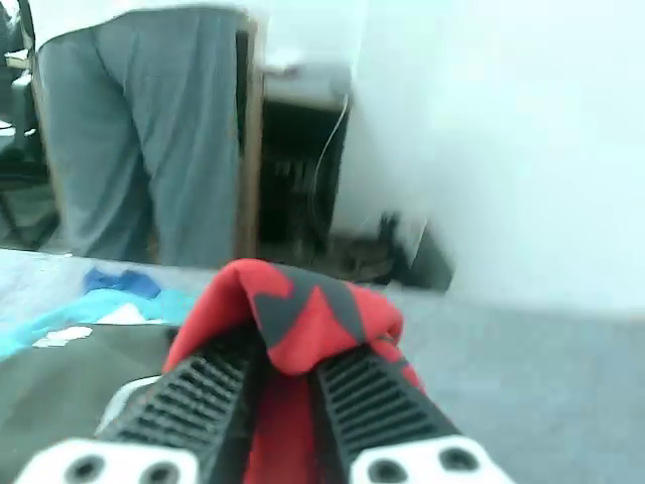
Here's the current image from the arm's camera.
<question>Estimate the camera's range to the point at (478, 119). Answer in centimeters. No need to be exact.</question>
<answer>Estimated at 125 centimeters.</answer>
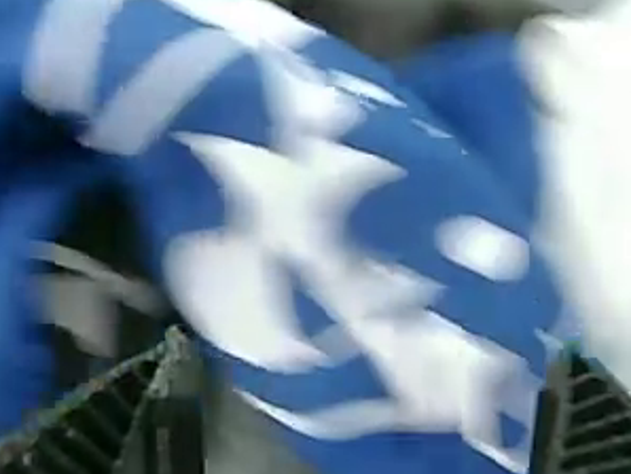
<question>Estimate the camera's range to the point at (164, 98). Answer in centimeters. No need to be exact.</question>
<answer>Estimated at 18 centimeters.</answer>
